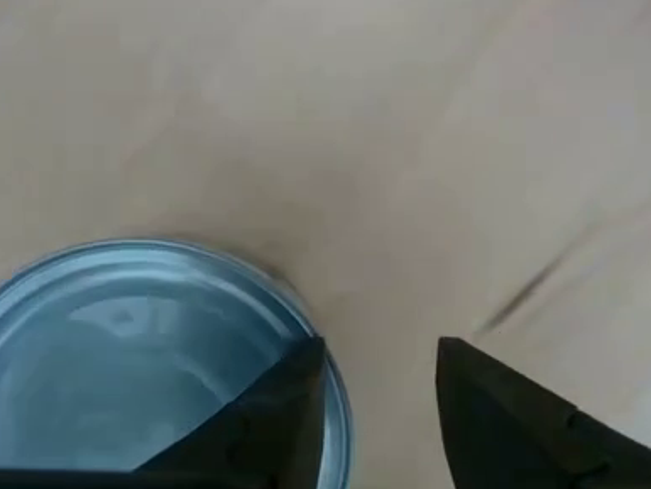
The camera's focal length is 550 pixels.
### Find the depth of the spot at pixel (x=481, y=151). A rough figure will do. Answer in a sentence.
Relative to the camera, the spot at pixel (x=481, y=151) sits at a depth of 13 centimeters.

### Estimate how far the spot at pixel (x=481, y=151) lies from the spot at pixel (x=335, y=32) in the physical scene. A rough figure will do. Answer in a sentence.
The 3D distance between the spot at pixel (x=335, y=32) and the spot at pixel (x=481, y=151) comes to 4 centimeters.

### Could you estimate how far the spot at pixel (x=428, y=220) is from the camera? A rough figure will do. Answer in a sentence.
The picture puts the spot at pixel (x=428, y=220) at a depth of 13 centimeters.

